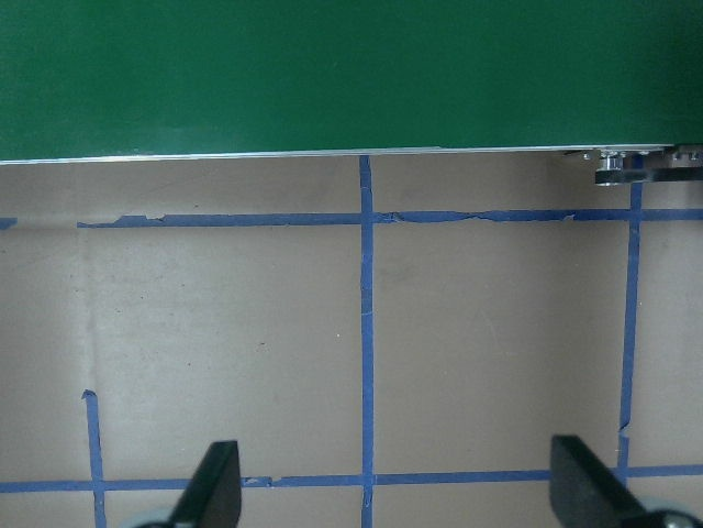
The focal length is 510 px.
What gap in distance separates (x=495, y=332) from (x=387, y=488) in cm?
17.8

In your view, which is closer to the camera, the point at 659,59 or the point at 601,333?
the point at 659,59

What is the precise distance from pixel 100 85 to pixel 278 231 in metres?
0.173

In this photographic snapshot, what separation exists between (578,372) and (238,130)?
0.363 metres

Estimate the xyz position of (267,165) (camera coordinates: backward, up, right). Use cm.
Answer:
(-44.1, 8.5, -7.5)

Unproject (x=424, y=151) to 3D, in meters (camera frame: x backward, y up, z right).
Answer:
(-0.373, 0.082, 0.052)

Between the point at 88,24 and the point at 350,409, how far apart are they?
0.371 m

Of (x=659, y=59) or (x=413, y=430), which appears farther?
(x=413, y=430)

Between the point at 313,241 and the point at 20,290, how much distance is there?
0.262 metres

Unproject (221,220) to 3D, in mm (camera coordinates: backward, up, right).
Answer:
(-446, 38, -116)

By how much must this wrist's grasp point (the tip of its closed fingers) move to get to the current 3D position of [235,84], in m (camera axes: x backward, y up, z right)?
(-0.205, 0.186, -0.096)

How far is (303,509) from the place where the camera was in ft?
1.572

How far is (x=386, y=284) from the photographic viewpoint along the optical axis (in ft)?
1.495

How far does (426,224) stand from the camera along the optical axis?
450 mm

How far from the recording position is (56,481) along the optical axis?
0.470m

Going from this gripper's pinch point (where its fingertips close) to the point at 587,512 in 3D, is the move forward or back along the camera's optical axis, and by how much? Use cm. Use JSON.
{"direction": "back", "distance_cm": 3.8}

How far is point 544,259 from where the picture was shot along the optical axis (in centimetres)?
45.6

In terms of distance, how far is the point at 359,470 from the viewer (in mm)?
476

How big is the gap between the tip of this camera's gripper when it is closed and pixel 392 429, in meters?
0.327

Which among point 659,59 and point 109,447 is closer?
point 659,59

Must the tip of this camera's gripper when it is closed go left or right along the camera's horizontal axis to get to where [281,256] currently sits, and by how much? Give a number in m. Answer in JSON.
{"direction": "left", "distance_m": 0.075}

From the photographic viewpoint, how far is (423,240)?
45.2 cm

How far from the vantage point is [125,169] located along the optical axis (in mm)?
439

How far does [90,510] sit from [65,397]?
11.1 cm

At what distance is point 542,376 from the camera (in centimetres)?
46.9
